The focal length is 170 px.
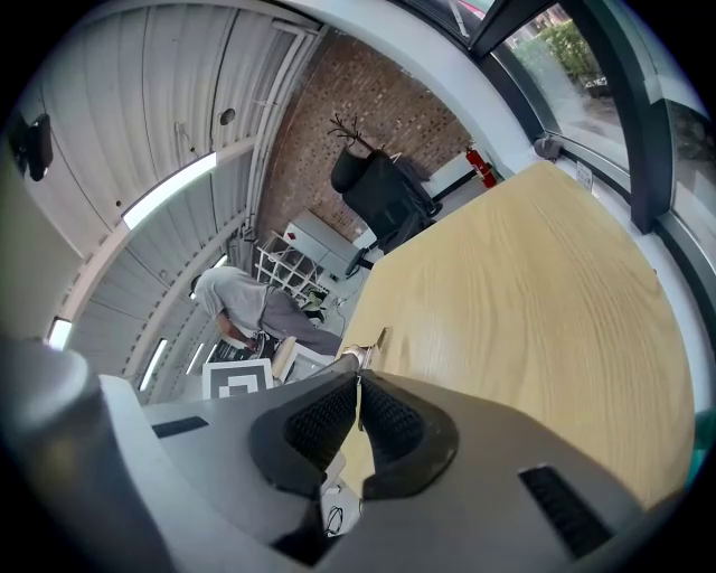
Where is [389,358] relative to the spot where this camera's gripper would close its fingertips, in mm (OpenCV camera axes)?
(66, 84, 197)

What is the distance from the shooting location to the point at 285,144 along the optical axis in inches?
85.79

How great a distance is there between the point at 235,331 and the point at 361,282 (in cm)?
207.5

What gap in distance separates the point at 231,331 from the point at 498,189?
1519 mm

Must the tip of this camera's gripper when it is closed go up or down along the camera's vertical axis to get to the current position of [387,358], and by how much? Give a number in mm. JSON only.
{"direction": "down", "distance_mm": 86}

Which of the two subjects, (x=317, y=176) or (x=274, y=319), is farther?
(x=317, y=176)

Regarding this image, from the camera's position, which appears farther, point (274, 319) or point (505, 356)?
point (274, 319)

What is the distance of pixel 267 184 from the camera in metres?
2.846

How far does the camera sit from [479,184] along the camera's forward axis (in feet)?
5.208

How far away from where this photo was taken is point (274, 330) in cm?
111.9

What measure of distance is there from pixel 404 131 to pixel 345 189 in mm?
1589

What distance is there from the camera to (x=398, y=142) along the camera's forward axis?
179.0 cm

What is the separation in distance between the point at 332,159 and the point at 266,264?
3135mm

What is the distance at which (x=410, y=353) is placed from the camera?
10.71 inches

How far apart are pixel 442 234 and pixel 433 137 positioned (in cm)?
223.8

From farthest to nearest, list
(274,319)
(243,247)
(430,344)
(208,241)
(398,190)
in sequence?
(243,247)
(208,241)
(274,319)
(398,190)
(430,344)

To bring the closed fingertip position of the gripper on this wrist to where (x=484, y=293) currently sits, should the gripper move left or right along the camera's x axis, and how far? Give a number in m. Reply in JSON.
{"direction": "right", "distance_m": 0.192}

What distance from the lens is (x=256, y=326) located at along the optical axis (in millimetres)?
1081

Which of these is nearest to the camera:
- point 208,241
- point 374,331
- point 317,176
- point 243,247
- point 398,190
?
point 374,331

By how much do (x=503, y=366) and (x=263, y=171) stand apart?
3.718 m

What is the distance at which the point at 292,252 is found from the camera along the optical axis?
423.0 centimetres

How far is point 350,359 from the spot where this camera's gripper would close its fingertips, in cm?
13.6

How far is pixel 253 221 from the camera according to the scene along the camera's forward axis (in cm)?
355.5

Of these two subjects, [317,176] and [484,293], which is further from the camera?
[317,176]

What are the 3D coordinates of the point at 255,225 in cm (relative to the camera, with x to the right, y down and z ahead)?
(-263.1, -155.5, 380.3)

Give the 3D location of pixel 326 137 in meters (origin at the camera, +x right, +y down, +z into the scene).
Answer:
(-0.480, -2.201, 1.997)

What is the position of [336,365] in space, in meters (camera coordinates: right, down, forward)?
(-0.030, 0.105, 0.212)
